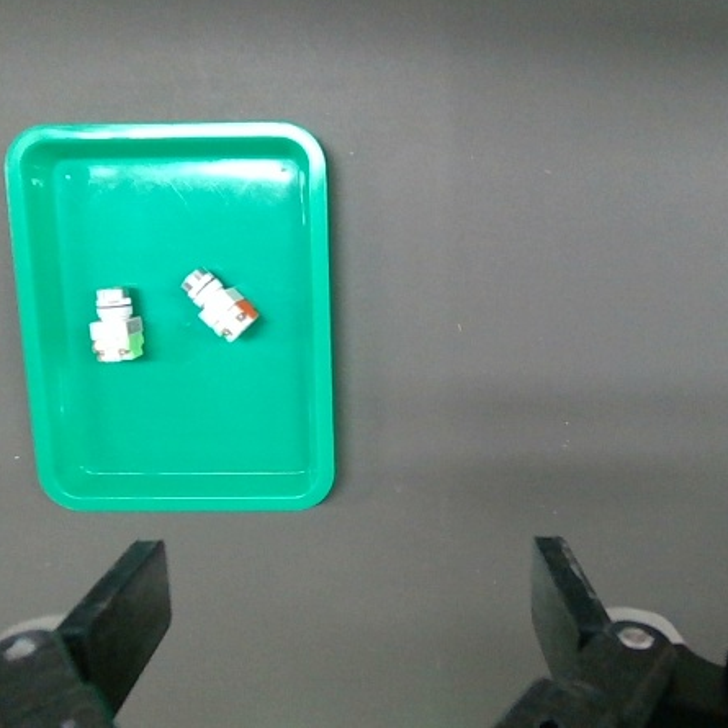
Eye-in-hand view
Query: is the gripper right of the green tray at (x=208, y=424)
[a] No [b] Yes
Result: b
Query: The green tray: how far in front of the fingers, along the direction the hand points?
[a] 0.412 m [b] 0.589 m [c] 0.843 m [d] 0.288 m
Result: a
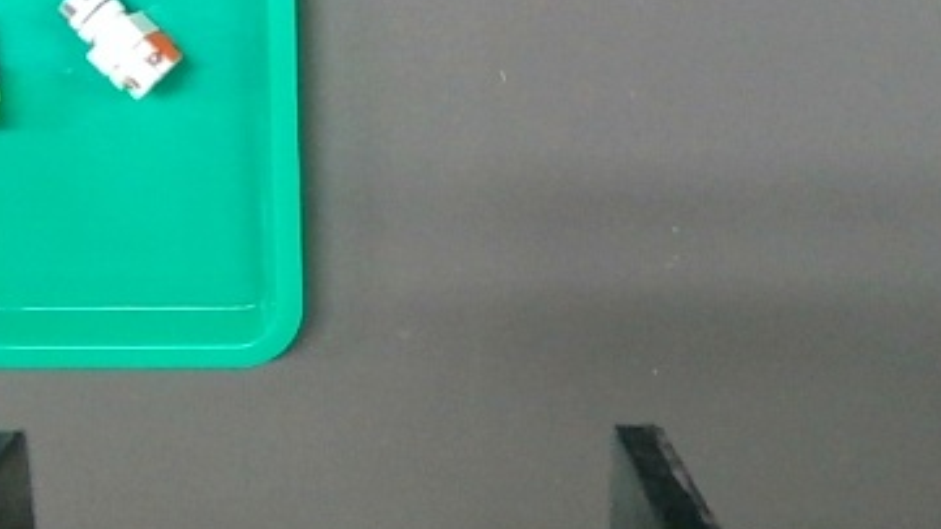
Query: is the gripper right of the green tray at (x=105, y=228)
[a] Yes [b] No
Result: a
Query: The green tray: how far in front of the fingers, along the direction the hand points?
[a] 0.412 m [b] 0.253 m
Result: a
